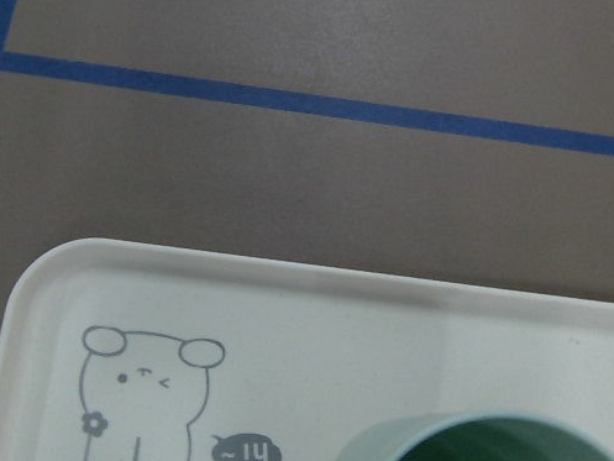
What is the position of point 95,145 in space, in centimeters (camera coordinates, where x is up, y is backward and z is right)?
(4.0, -25.9, -9.8)

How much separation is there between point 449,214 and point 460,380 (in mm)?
74

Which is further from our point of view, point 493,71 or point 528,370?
point 493,71

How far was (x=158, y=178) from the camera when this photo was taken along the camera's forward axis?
259 millimetres

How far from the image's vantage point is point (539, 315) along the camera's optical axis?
260 millimetres

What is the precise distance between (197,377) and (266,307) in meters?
0.042

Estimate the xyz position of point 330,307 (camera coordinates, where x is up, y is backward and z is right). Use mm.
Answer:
(-34, -252, 10)

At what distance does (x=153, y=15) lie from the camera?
275mm

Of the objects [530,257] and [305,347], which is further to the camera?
[530,257]

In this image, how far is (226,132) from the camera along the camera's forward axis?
26.7cm

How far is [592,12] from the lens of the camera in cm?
29.9

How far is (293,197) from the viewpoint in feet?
0.866

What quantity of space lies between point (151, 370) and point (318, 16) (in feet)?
0.610

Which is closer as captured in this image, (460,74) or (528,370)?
(528,370)

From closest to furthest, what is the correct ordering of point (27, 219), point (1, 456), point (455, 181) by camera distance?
point (1, 456)
point (27, 219)
point (455, 181)

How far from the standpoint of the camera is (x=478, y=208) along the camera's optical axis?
27.1 centimetres

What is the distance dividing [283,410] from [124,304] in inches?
3.22

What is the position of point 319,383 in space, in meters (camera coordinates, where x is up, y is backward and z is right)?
(-0.065, -0.245, 0.005)

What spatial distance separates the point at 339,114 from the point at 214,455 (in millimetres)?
163

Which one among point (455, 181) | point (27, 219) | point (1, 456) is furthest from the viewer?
point (455, 181)

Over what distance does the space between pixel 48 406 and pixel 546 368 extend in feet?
0.700

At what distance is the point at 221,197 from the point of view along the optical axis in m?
0.261

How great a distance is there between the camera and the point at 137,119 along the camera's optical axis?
0.264 metres
